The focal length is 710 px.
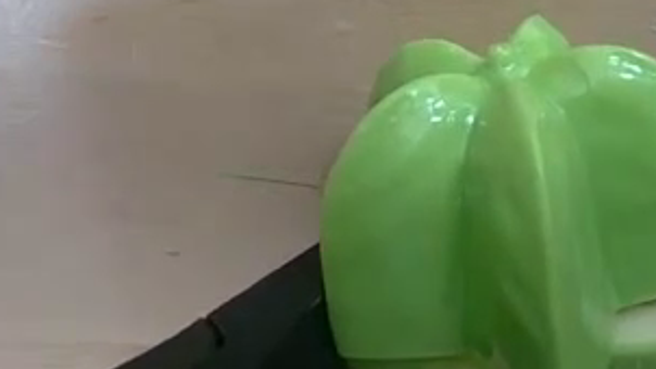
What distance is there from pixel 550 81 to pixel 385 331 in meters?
0.04

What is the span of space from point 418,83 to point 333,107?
27mm

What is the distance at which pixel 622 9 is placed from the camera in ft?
0.32

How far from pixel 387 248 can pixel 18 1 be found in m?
0.07

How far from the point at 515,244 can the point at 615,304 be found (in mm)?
15

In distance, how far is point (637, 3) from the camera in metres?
0.10

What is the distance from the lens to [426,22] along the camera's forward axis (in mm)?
102

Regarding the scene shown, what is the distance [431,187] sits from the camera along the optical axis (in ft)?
0.26

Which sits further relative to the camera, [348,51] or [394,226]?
[348,51]

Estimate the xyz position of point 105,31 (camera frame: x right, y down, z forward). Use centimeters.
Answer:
(-3.1, -2.2, 10.7)

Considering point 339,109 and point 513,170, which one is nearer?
point 513,170

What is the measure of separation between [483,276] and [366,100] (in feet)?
0.13

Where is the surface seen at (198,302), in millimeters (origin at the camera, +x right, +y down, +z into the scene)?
(-20, 19, 124)

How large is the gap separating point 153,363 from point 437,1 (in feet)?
0.20

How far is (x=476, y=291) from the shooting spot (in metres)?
0.08

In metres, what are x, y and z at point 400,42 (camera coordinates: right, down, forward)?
(0.011, -0.021, 0.104)

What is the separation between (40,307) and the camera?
0.414 ft

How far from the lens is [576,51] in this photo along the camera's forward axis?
0.08m

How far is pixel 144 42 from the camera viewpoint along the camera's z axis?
10.7 cm

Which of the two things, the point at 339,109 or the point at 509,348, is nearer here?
the point at 509,348

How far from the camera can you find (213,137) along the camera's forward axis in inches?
4.41
